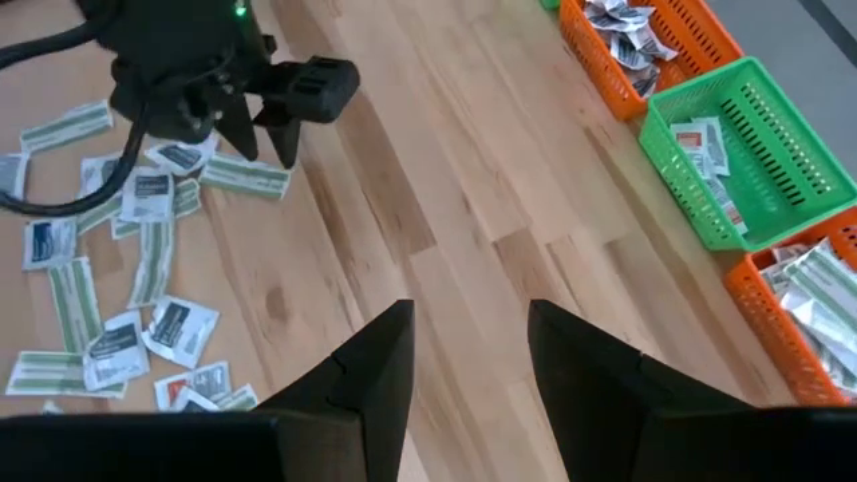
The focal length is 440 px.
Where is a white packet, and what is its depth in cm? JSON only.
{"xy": [177, 334], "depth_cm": 37.0}
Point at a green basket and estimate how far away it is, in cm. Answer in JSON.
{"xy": [790, 186], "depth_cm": 38.7}
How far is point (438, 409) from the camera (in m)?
0.356
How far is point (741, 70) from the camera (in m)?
0.388
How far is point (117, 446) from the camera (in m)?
0.035
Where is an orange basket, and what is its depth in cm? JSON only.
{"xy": [688, 28], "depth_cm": 41.9}
